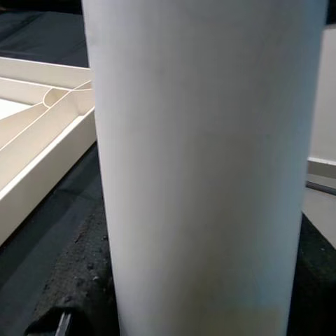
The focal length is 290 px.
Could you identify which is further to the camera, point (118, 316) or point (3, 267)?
point (3, 267)

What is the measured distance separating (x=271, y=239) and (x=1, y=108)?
37.6 cm

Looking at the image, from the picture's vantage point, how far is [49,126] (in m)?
0.266

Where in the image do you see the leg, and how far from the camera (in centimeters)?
(204, 176), 5.3 centimeters

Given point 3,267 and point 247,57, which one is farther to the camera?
point 3,267

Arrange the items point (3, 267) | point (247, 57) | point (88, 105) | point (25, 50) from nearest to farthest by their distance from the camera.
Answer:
point (247, 57) → point (3, 267) → point (88, 105) → point (25, 50)

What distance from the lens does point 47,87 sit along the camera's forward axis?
31.8 cm

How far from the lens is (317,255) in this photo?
6.2 cm

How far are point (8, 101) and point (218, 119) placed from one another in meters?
0.374

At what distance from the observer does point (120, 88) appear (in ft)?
0.173

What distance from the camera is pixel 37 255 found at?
7.87 inches

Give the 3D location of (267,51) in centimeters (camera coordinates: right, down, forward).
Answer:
(1.7, -2.0, 4.8)

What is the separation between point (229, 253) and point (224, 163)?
0.017 meters

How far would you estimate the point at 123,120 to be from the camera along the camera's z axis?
0.054 metres

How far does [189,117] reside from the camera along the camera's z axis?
0.050 m

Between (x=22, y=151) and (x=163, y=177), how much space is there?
0.233 metres

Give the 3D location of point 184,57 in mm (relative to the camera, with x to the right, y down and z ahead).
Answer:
(3, -19, 47)

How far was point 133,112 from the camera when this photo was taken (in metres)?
0.052
